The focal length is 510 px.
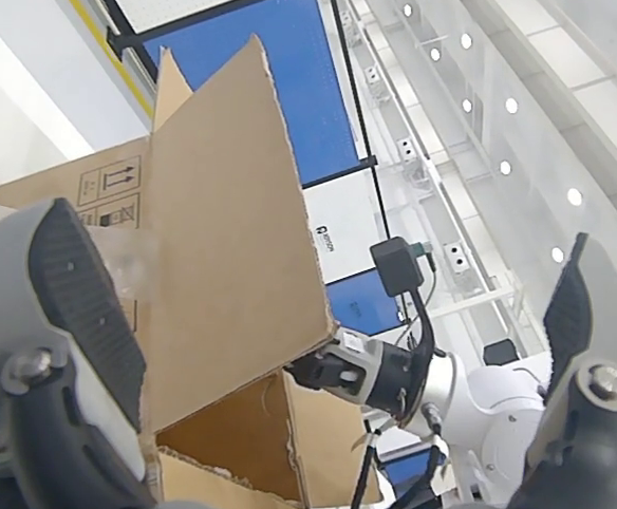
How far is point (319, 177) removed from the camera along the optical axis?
140.54 inches

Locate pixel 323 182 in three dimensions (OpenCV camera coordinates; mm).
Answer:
(115, -519, 3585)

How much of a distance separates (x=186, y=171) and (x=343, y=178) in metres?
3.344

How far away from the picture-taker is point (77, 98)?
1959mm

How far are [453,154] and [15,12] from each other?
21.765 feet

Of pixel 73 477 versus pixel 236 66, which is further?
pixel 236 66

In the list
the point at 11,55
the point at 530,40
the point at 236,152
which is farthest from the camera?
the point at 530,40

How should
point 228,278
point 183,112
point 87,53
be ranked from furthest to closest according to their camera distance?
point 87,53 → point 183,112 → point 228,278

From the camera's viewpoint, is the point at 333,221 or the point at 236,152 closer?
the point at 236,152

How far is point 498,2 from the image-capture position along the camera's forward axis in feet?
19.316

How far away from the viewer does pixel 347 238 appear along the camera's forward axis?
414.4cm

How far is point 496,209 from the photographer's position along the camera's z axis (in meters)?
7.169

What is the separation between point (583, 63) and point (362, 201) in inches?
137.37

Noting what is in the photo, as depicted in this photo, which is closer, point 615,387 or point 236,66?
point 615,387

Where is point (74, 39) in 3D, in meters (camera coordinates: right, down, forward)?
(-0.980, -0.897, 2.048)

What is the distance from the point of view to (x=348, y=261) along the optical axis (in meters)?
4.390

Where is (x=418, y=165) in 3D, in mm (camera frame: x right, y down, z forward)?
(1647, -1327, 7381)

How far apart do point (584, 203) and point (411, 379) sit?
6142 millimetres

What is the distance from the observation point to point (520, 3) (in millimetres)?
5796

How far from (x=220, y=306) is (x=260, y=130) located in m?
0.107

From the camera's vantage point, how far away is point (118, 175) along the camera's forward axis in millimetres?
362

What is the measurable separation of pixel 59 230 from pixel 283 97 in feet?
9.894

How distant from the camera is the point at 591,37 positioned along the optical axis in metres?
5.351
